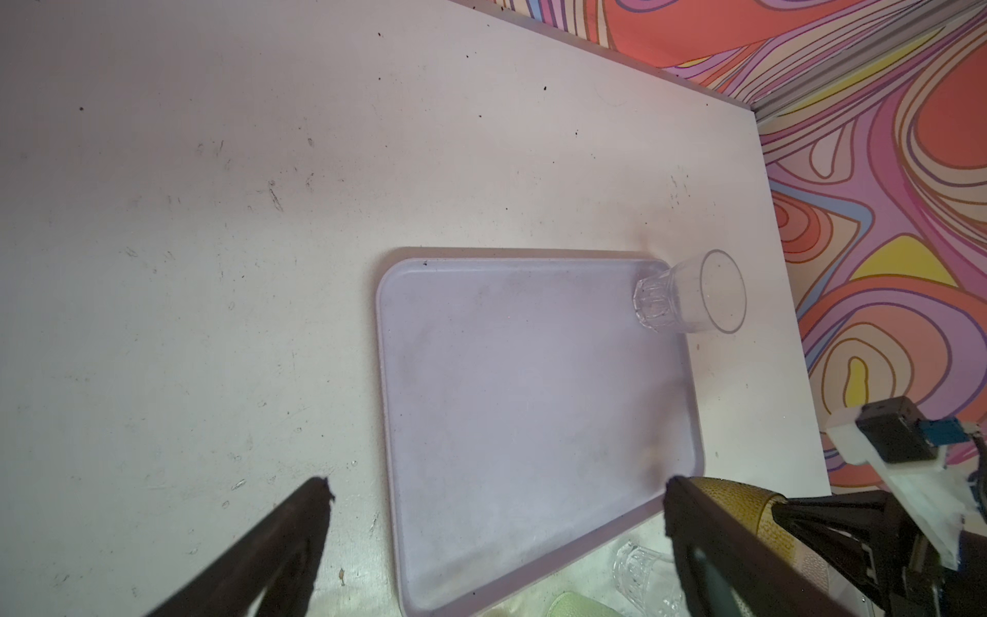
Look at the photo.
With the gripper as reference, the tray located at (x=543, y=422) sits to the right.
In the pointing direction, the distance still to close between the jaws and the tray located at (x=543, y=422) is 7 in.
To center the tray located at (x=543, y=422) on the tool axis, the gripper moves 2 in to the right and 6 in down.
